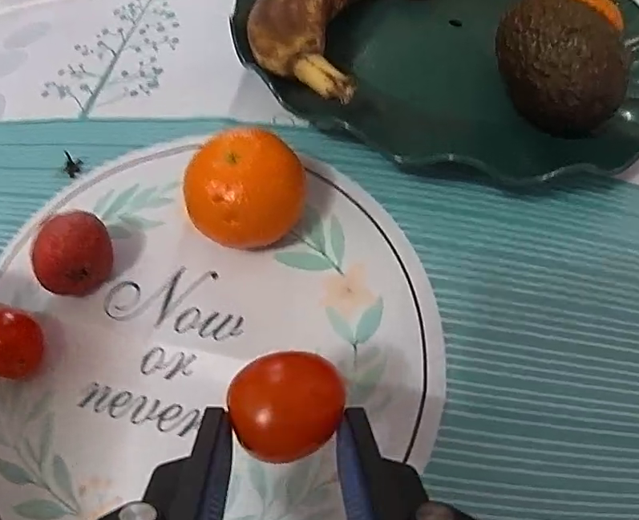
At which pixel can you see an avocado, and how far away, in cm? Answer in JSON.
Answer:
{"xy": [563, 60], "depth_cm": 16.5}

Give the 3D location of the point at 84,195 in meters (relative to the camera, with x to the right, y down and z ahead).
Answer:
(-0.109, -0.032, 0.210)

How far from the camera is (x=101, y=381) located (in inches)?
6.57

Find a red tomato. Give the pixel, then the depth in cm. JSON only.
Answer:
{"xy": [285, 404], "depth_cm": 10.8}

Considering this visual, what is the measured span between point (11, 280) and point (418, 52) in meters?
0.225

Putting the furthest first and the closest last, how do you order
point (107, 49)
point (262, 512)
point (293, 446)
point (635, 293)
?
point (107, 49), point (635, 293), point (262, 512), point (293, 446)

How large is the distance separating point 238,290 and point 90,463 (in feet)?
0.281

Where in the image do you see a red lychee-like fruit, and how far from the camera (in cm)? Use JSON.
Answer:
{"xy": [72, 251], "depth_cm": 16.5}

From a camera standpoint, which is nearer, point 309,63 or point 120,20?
point 309,63

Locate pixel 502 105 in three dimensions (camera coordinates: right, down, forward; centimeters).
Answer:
(8.6, -7.3, 21.1)

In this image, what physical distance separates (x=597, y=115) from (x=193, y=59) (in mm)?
205

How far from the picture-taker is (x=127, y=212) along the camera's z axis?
0.665 ft

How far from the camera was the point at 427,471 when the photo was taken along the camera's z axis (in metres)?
0.147

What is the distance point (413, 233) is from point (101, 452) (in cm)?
14.4

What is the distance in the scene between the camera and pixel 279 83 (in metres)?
0.193

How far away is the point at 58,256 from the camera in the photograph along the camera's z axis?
0.538 feet

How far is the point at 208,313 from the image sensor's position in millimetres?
178

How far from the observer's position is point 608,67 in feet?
0.532

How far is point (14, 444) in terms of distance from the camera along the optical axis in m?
0.155

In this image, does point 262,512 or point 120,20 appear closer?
point 262,512

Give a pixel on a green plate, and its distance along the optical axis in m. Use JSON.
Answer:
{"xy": [442, 95], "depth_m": 0.216}
